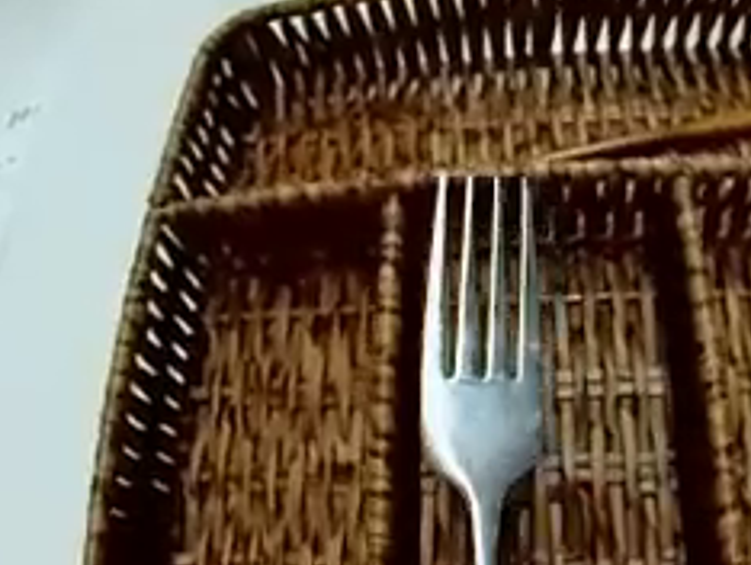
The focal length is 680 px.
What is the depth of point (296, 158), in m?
0.26
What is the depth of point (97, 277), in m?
0.26
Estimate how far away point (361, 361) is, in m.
0.22
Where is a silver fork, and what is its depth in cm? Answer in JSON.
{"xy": [483, 393], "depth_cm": 13.5}
